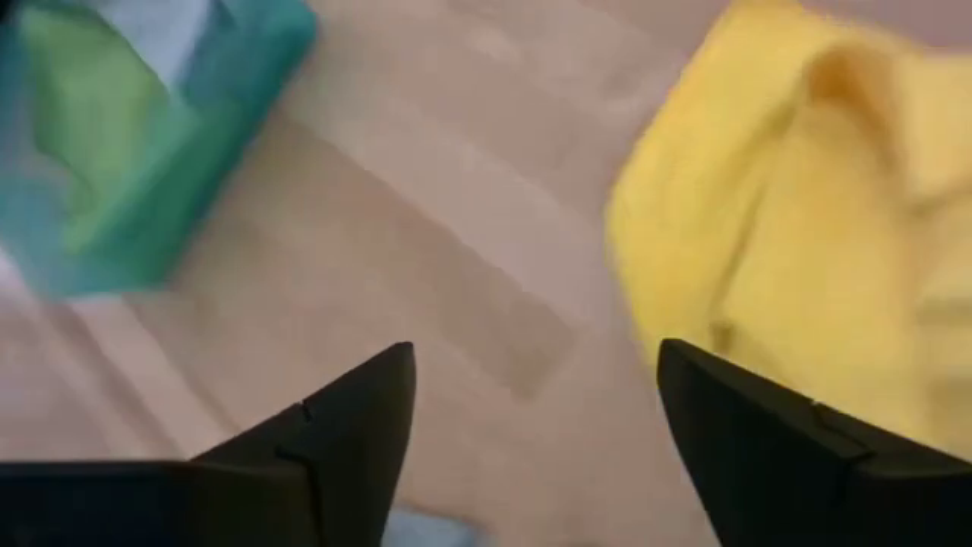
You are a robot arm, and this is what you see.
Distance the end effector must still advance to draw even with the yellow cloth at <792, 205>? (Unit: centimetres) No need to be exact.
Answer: About 11 cm, forward only.
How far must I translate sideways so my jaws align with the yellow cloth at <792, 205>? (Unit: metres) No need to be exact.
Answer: 0.12 m to the right, approximately.
